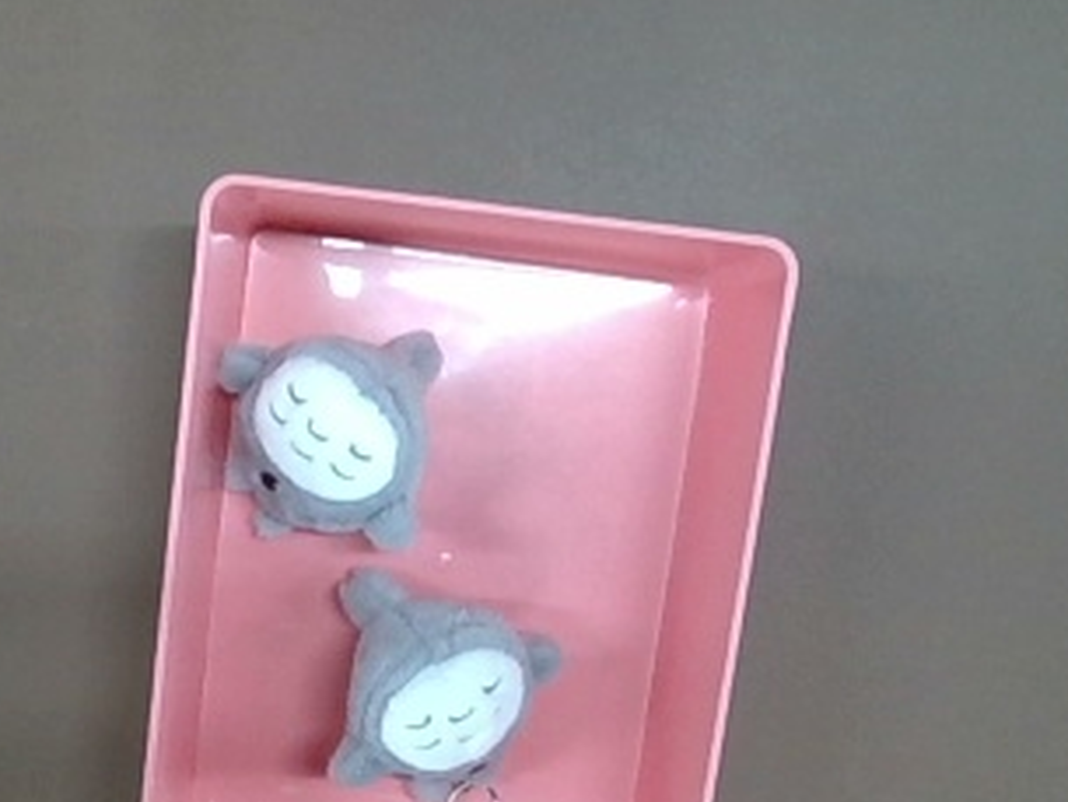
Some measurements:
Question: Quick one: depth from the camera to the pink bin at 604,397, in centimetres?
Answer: 64.7 centimetres

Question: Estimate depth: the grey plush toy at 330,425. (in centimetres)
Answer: 58.0 centimetres

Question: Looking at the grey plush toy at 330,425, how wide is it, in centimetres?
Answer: 8.6 centimetres

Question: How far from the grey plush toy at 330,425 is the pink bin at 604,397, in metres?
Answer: 0.147 metres

